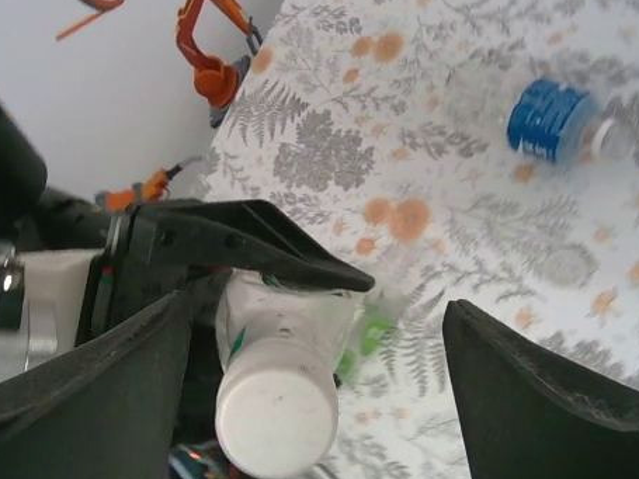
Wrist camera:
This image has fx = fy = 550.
Judging by eye, the blue-labelled bottle at (555, 121) is 43.2 cm from the camera.
A straight line from the spot at pixel (49, 69) to the blue-labelled bottle at (555, 121) would be 59.7 cm long.
Seen from the camera, the spot at pixel (386, 377) lies at a depth of 52.8 cm.
The distance between the lens and the spot at pixel (49, 69) is 69.0 cm.
